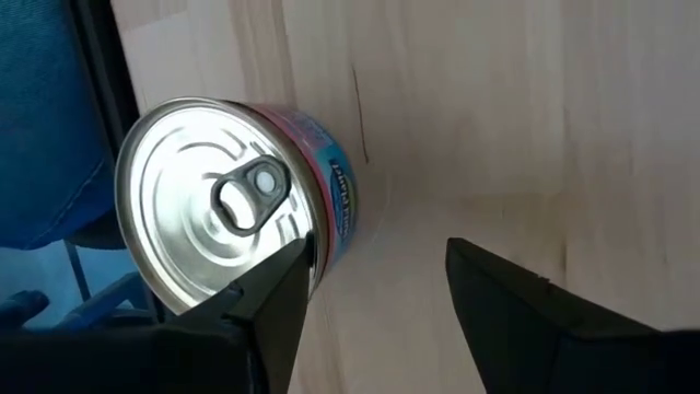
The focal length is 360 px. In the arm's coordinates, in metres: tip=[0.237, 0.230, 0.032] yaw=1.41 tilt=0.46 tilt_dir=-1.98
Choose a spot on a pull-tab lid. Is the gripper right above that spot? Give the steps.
Pull-tab lid: at (220, 208)
Where the gripper would land: (411, 226)
Offset right in the image ≈ -0.047 m
Offset up in the image ≈ 0.014 m
Image right, in the arm's axes = (cos(yaw), sin(yaw)) = (cos(1.41), sin(1.41)) = (0.160, 0.987)
Image up, in the arm's axes = (-sin(yaw), cos(yaw)) = (-0.987, 0.160)
Move = offset right × image right + offset up × image up = -0.047 × (0.160, 0.987) + 0.014 × (-0.987, 0.160) = (-0.021, -0.044) m
Target = tip + move = (0.237, 0.230) + (-0.021, -0.044) = (0.216, 0.186) m
Distance to move = √((-0.021)² + (-0.044)²) = 0.049 m
Lined up (within 0.02 m)? 0.049 ≥ 0.02, so no
